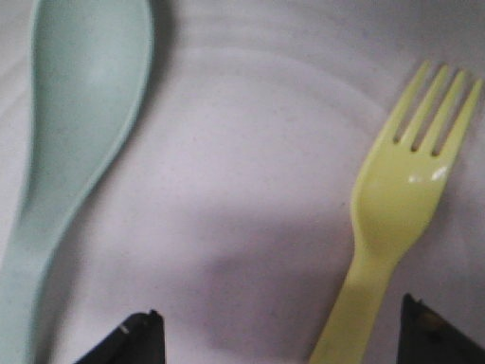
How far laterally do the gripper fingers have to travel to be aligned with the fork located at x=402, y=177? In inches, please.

1.5 in right to line up with the fork located at x=402, y=177.

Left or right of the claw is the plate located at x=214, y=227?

Confirmed: left.

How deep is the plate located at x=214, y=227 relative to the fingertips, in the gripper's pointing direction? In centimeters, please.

4.4 cm ahead.

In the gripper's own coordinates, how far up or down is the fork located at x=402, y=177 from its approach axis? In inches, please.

In gripper coordinates, the vertical correction needed to align with the fork located at x=402, y=177 is 1.2 in up.

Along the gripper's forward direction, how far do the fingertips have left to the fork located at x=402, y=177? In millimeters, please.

41 mm.

